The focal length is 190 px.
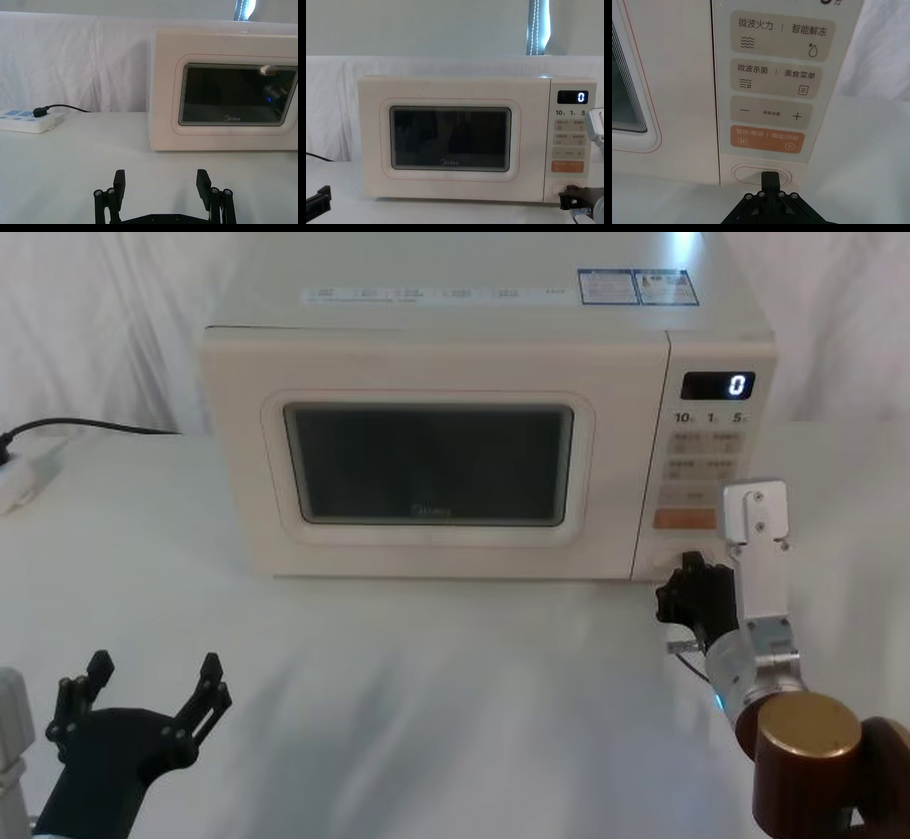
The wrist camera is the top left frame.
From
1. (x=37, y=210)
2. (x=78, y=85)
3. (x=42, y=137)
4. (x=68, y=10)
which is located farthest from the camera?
(x=68, y=10)

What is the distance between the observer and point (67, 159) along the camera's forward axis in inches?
14.91

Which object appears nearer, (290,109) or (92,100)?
(290,109)

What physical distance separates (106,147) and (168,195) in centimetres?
18.9

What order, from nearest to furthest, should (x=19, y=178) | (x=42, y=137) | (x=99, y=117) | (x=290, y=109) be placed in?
(x=19, y=178) → (x=290, y=109) → (x=42, y=137) → (x=99, y=117)

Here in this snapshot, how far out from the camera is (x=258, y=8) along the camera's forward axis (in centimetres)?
82.9

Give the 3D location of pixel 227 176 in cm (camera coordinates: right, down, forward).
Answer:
(14.3, 12.0, 33.9)

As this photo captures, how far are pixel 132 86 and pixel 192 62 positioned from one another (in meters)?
0.373

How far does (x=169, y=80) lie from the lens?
1.095 feet

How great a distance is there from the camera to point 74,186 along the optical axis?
12.15 inches

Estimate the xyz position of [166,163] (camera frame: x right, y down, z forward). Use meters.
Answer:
(0.032, 0.104, 0.373)

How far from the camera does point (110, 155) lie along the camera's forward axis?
39.7 centimetres

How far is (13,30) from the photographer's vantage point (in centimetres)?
57.2

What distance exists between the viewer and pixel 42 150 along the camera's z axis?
0.407 metres

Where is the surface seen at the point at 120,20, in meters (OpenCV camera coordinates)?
(-0.098, -0.297, 0.595)

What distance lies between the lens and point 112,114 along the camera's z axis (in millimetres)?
613

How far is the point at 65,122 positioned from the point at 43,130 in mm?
73

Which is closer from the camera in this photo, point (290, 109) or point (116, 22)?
point (290, 109)

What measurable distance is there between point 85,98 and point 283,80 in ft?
1.921

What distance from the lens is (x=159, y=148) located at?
1.279 feet

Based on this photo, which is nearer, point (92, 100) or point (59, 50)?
point (59, 50)

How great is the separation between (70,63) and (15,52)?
0.171 m

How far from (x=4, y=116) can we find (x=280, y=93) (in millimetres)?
669
